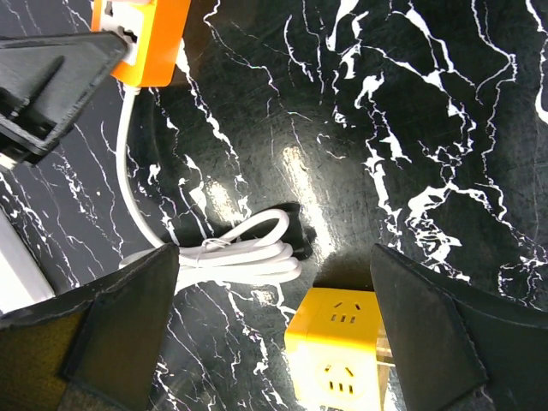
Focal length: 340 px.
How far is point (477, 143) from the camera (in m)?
0.19
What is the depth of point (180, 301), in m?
0.34
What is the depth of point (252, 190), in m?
0.26
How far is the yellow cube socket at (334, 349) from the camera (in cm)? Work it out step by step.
Physical span ≈ 5.8 cm
Edge pixels: (286, 349), (376, 349)
Apparent span = 376 - 286 = 90 px
Distance from the camera = focal length · physical span / apparent span = 340 · 5.8 / 90 = 21.9 cm
